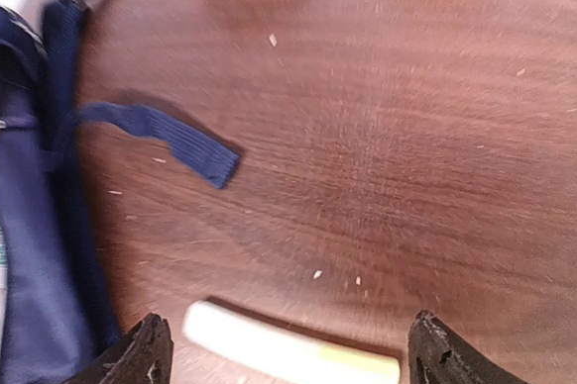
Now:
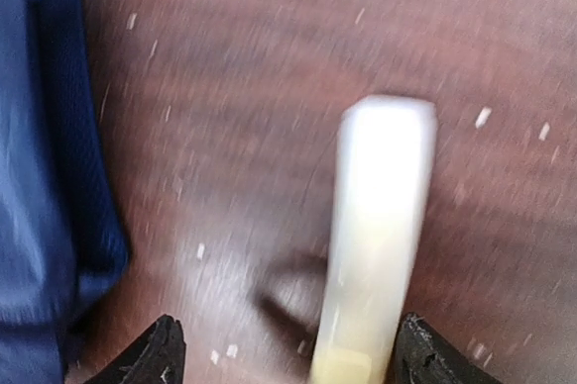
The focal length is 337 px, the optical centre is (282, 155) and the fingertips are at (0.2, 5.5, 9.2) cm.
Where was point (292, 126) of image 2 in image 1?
[214, 277]
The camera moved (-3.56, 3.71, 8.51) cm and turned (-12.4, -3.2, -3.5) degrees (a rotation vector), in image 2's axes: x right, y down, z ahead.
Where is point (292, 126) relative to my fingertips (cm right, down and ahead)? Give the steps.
Match in image 1: (214, 277)
Lens distortion: too large to triangulate
Depth by eye ≈ 11.1 cm
Right of the camera = (x - centre x) * depth / focal length = (292 - 282) * 11.1 / 337 = 0.3 cm
Down from the camera = (y - centre y) * depth / focal length = (126 - 155) * 11.1 / 337 = -1.0 cm
Offset = (right, down, depth) - fingertips = (0.3, -1.0, 11.1) - (0.2, 5.5, 9.2) = (0.1, -6.5, 1.9) cm
Between the fingers? no
